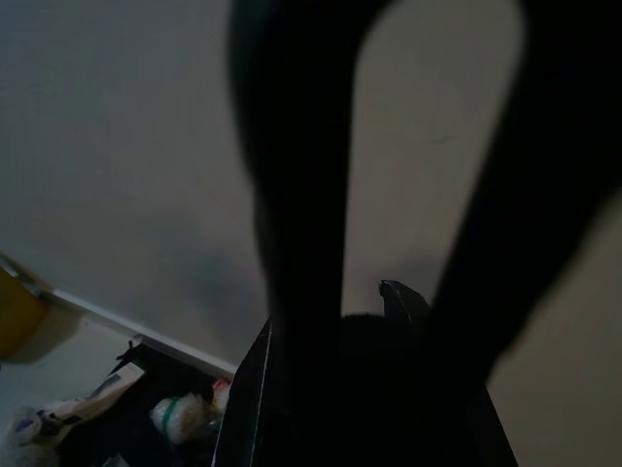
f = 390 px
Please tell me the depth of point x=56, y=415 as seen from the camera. 82.0cm.
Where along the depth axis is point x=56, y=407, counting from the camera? 82.7cm.
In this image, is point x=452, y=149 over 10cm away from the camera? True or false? True.
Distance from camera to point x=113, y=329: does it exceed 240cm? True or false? False.
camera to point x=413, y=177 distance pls 26.5cm.
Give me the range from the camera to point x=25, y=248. 88.7cm.
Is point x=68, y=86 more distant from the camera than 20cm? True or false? True.
